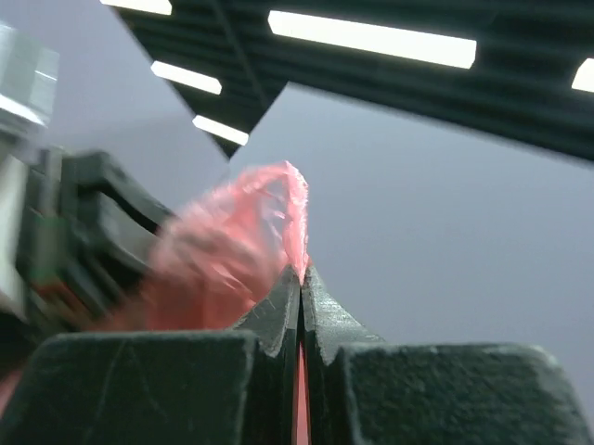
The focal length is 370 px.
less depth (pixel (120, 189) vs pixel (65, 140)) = Pixel (120, 189).
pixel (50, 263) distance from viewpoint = 0.116 m.
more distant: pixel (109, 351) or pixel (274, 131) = Pixel (274, 131).
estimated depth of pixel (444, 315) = 0.613 m.
